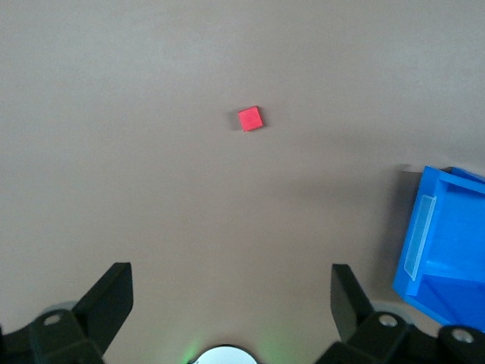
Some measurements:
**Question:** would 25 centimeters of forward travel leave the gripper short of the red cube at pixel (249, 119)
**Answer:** yes

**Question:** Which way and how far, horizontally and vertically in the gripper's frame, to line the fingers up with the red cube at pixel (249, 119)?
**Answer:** 0.3 centimeters right, 9.2 centimeters up

